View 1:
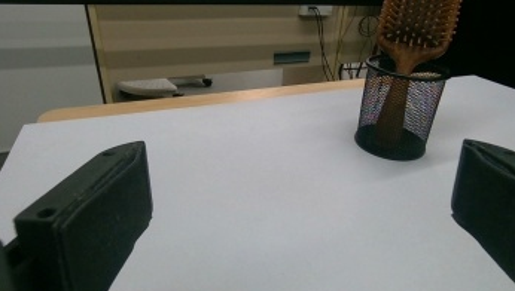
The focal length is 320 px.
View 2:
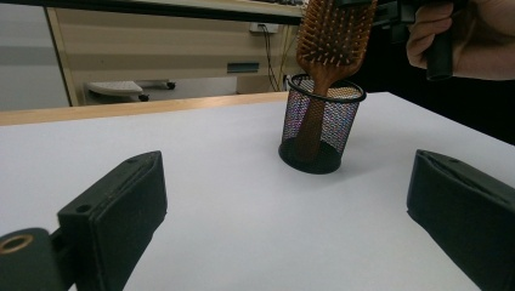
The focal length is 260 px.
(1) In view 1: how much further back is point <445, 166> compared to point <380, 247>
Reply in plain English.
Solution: With point <380, 247> set to zero depth, point <445, 166> sits at 10.3 centimeters.
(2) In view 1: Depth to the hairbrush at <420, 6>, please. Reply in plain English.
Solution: The z-distance from the camera to the hairbrush at <420, 6> is 34.3 centimeters.
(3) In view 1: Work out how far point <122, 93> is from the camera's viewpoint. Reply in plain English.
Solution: The distance from the camera to point <122, 93> is 193.7 centimeters.
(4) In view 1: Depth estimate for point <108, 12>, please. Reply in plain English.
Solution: Looking through the camera, point <108, 12> is about 123.5 centimeters away.
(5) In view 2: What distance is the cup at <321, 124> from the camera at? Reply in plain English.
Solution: The cup at <321, 124> appears at a camera distance of 28.8 centimeters.
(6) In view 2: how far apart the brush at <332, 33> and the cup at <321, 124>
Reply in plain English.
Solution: The Euclidean distance from the brush at <332, 33> to the cup at <321, 124> measures 11.3 centimeters.
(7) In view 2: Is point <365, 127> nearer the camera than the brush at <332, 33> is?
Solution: No
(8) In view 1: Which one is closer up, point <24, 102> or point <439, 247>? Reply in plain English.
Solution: Of point <24, 102> and point <439, 247>, the one in front from the camera's view is point <439, 247>.
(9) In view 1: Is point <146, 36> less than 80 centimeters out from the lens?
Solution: No
